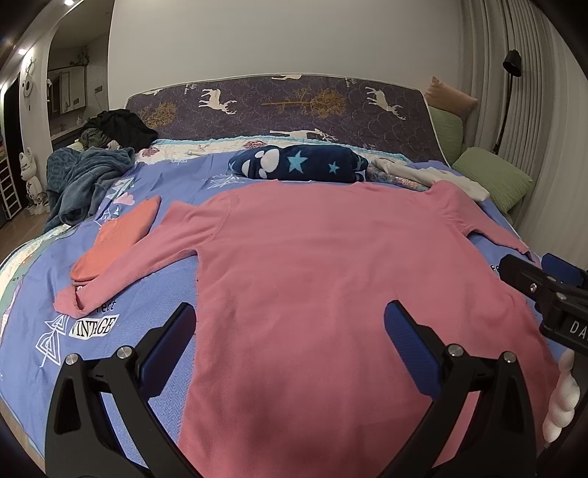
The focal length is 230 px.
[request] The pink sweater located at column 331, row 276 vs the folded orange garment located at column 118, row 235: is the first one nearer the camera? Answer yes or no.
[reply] Yes.
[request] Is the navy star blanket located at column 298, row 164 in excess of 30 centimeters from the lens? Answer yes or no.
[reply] Yes.
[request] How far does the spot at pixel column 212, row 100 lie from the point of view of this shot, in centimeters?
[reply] It's 105 centimeters away.
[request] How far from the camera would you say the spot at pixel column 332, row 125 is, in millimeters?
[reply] The depth is 1044 millimeters.
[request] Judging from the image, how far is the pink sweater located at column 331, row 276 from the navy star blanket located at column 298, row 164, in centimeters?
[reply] Close to 36 centimeters.
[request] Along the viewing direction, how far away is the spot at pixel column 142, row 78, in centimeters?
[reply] The depth is 100 centimeters.
